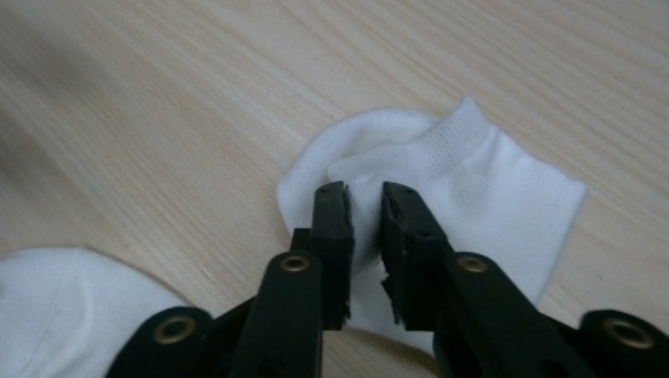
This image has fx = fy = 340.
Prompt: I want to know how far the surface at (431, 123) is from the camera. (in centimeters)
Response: 13.0 cm.

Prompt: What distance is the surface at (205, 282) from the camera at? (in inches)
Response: It's roughly 4.6 in from the lens.

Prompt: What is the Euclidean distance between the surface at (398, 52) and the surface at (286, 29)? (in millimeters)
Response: I'd say 53 mm.

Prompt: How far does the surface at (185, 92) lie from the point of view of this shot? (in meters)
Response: Estimated at 0.143 m.

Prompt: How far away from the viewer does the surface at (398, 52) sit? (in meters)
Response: Maybe 0.157 m.

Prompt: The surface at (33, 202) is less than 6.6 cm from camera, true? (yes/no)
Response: No

